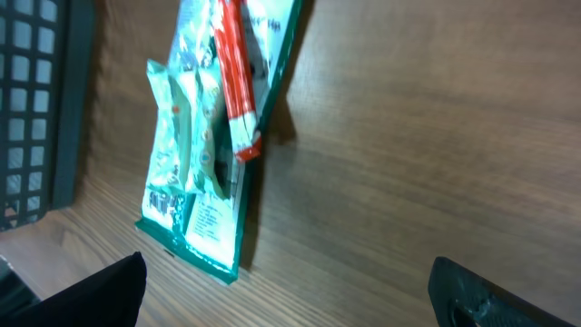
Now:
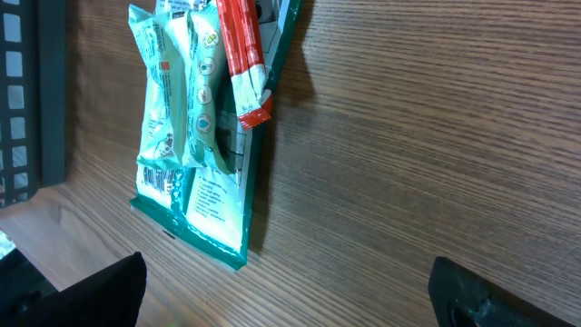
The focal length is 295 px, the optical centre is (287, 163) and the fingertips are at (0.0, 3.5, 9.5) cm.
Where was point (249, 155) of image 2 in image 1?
[241, 184]
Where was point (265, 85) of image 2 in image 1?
[256, 127]
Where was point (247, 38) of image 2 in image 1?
[243, 91]
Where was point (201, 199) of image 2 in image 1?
[200, 221]
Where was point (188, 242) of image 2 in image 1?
[185, 260]
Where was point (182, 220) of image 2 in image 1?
[181, 240]
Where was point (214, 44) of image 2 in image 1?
[217, 95]
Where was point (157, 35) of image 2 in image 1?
[170, 86]
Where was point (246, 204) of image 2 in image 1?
[238, 226]
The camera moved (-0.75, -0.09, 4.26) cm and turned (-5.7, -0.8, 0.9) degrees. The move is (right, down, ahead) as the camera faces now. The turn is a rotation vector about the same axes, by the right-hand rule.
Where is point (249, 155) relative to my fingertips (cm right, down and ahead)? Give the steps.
In image 1: (241, 184)
Lens distortion: small
With the camera's turn undone = (241, 184) rotated by (5.7, 0.8, -0.9) degrees = (245, 155)
Shift in x = 245 − 249 = -4 px, too small to triangulate
Estimated depth ≈ 20.9 cm
Right of the camera = (x − centre x) × depth / focal length = (249 − 287) × 20.9 / 295 = -2.7 cm
Down from the camera = (y − centre y) × depth / focal length = (155 − 163) × 20.9 / 295 = -0.6 cm
From the fingertips = (right, down, depth) − fingertips = (-2.7, -0.6, 20.9) − (0.0, 3.5, 9.5) = (-2.7, -4.1, 11.4) cm
Between the fingers? no
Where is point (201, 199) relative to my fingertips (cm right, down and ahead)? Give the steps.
In image 1: (200, 221)
Lens distortion: small
With the camera's turn undone = (200, 221) rotated by (5.7, 0.8, -0.9) degrees = (206, 192)
Shift in y = 192 − 199 = -7 px, too small to triangulate
Estimated depth ≈ 24.5 cm
Right of the camera = (x − centre x) × depth / focal length = (201 − 287) × 24.5 / 295 = -7.1 cm
Down from the camera = (y − centre y) × depth / focal length = (199 − 163) × 24.5 / 295 = 3.0 cm
From the fingertips = (right, down, depth) − fingertips = (-7.1, 3.0, 24.5) − (0.0, 3.5, 9.5) = (-7.1, -0.5, 15.0) cm
Between the fingers? no
